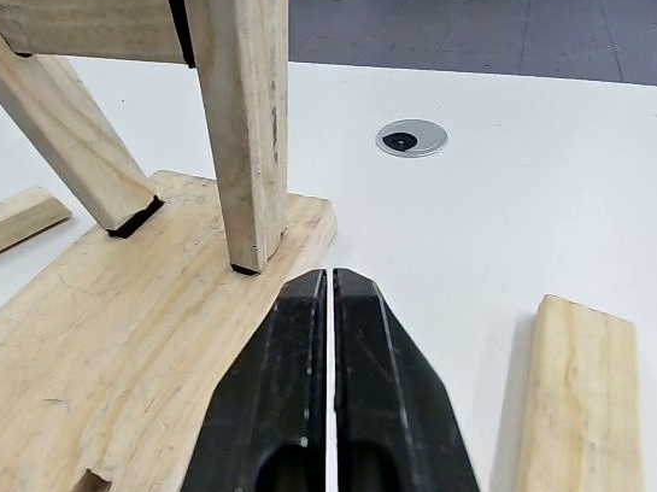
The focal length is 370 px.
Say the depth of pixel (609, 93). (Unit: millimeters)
approximately 324 millimetres

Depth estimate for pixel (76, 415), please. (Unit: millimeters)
approximately 148 millimetres

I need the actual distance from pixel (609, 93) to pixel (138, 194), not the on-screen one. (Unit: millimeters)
approximately 390 millimetres

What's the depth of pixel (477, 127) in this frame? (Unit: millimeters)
approximately 313 millimetres

